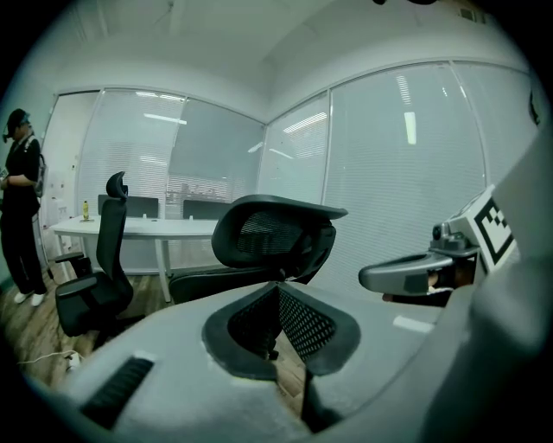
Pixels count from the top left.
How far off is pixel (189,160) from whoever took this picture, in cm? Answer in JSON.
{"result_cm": 141}
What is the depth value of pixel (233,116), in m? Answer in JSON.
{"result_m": 1.62}
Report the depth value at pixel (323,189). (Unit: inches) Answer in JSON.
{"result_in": 45}
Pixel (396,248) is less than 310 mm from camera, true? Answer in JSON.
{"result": false}
